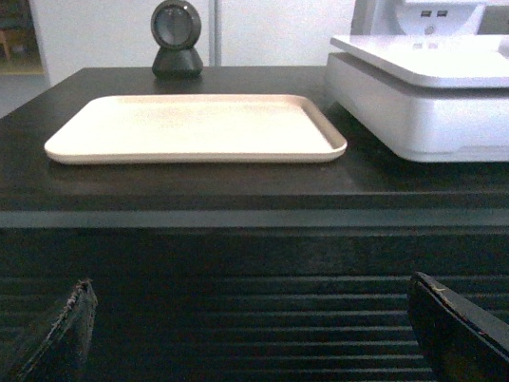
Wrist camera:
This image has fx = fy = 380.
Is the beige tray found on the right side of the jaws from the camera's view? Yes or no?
no
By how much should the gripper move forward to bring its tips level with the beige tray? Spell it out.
thirty-seven centimetres
